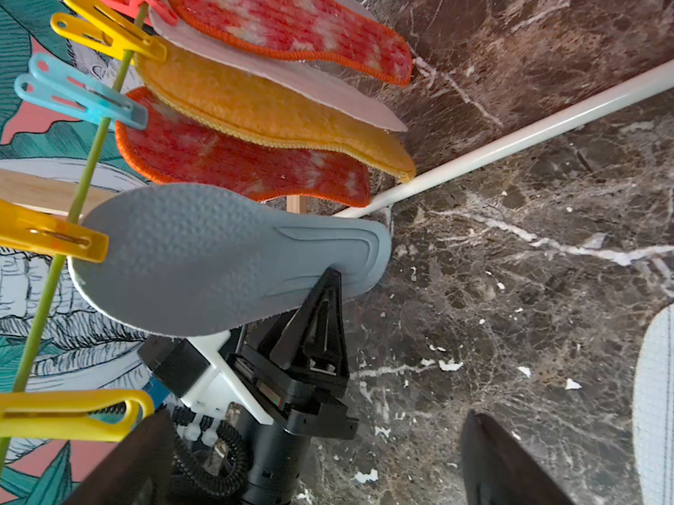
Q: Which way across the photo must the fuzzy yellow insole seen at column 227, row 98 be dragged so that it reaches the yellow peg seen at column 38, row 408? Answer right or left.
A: left
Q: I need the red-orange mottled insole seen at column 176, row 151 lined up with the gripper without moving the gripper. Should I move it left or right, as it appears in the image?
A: right
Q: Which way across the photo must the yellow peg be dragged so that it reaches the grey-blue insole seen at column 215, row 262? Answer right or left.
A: right
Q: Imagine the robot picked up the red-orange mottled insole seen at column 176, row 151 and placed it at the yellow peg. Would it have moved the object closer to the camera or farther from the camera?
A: closer
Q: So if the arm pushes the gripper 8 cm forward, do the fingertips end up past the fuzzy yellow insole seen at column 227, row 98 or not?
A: No
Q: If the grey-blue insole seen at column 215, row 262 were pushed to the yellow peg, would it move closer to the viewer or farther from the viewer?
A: closer
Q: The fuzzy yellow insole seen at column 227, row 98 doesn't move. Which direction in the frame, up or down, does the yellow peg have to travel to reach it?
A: up
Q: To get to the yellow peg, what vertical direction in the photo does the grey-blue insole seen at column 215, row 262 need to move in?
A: down
